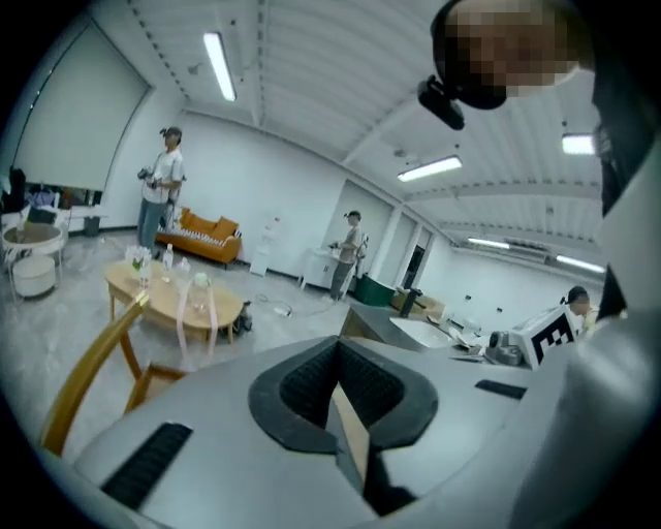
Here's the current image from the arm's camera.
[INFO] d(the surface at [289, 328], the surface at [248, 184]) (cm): 268
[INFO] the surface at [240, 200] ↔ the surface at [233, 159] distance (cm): 84
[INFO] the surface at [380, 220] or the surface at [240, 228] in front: surface at [240, 228]
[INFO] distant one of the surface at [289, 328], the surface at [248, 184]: surface at [248, 184]
